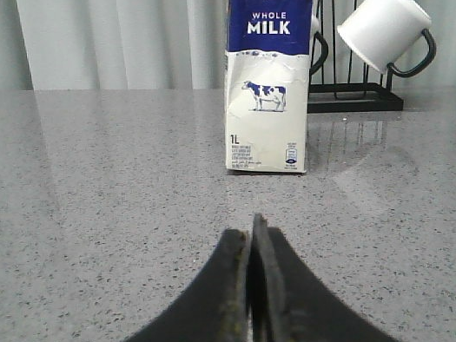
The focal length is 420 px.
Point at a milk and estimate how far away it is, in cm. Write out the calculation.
Position in the image: (270, 1)
Edges: (226, 69), (308, 71)
Size in the image = √((308 − 226)² + (71 − 69)²) = 82 px
Actual size ≈ 7.0 cm
Depth = focal length × actual size ÷ size in the image = 420 × 7.0 ÷ 82 = 35.9 cm
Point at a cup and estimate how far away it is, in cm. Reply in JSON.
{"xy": [386, 24], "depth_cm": 52.9}
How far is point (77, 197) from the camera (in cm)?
36.9
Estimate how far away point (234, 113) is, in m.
0.378
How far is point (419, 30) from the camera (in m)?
0.536
